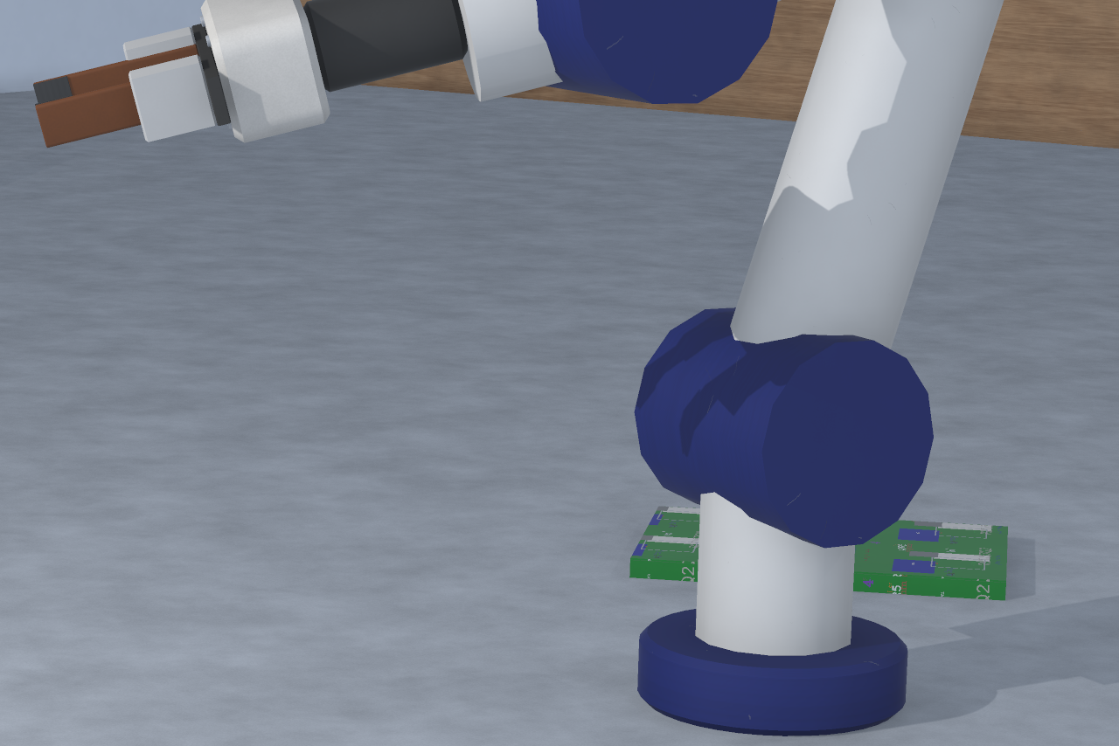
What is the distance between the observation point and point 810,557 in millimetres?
1642

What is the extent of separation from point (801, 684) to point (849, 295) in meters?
0.197

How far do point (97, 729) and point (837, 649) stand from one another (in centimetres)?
37.8

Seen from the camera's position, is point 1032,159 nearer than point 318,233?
No

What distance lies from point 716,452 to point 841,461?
63 millimetres

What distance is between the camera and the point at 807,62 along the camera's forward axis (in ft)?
16.122

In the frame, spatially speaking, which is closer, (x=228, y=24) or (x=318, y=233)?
(x=228, y=24)

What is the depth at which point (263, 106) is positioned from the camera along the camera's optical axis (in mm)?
1404

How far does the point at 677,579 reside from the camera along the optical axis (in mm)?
1954

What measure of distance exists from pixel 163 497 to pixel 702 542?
581 mm

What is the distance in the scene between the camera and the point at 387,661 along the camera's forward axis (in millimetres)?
1749

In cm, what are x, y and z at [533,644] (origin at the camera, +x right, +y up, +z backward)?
(-1.4, -15.0, -179.5)

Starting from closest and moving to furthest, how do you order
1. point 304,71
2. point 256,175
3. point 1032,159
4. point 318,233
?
point 304,71, point 318,233, point 256,175, point 1032,159

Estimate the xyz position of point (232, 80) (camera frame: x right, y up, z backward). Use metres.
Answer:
(-0.141, 0.126, -1.398)

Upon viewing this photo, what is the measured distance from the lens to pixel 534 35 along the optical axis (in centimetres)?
141.2

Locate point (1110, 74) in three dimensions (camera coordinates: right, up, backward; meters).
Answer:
(0.792, 0.429, -4.657)

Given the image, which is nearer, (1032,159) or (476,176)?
(476,176)

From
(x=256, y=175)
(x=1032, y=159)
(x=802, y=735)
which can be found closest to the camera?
(x=802, y=735)

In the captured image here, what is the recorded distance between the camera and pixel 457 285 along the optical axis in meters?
3.139

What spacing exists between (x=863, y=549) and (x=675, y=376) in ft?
1.220

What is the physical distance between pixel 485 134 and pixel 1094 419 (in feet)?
7.111

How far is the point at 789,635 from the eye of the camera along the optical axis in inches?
64.87

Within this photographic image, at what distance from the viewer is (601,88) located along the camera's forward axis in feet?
4.667
